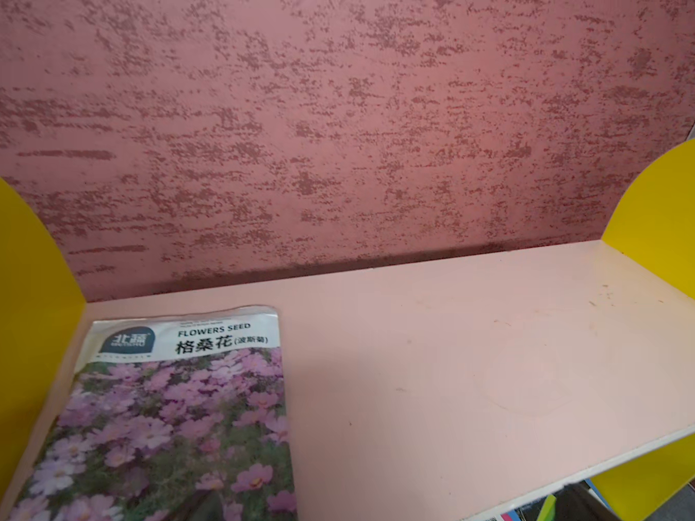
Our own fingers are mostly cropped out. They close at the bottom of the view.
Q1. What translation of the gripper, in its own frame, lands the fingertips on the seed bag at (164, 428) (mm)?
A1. left: 107, down: 37 and forward: 63

